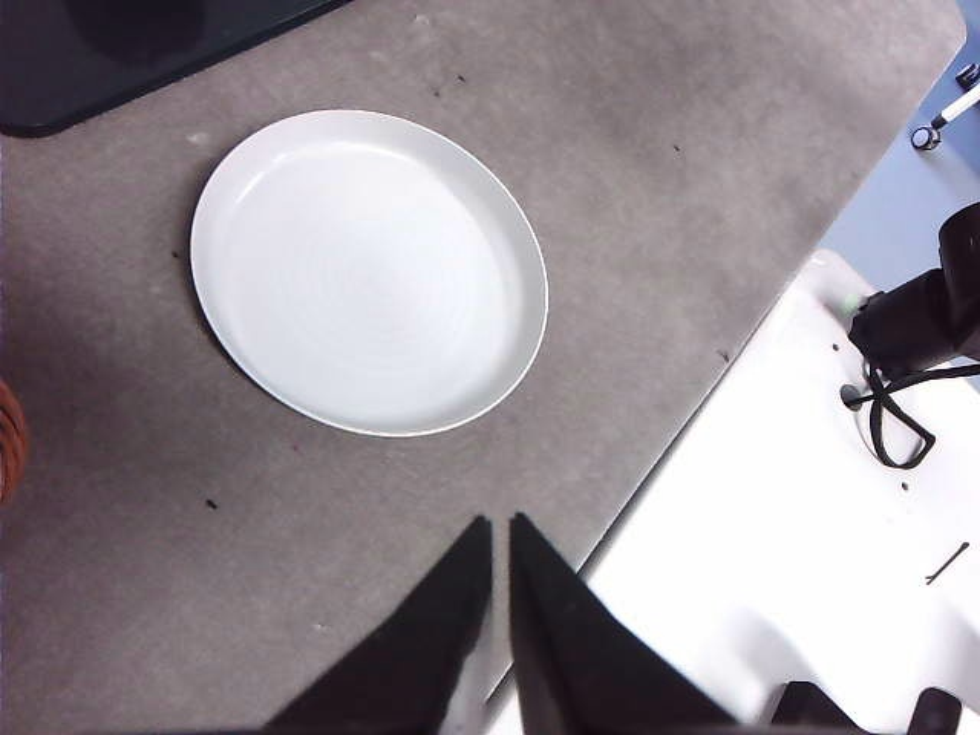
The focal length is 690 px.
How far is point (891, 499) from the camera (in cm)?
47.6
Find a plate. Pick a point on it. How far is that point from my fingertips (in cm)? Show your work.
Where the fingertips would meet: at (507, 535), depth ≈ 12.3 cm
Plate: at (369, 267), depth ≈ 37.6 cm
Forward = object depth − fingertip depth = 37.6 − 12.3 = 25.3 cm
Right of the fingertips ≈ -7.2 cm
Down from the fingertips ≈ -8.4 cm
Distance = √(forward² + right² + down²) = √(25.3² + (-7.2)² + (-8.4)²) = 27.6 cm
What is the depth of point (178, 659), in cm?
28.5
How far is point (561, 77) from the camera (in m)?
0.491
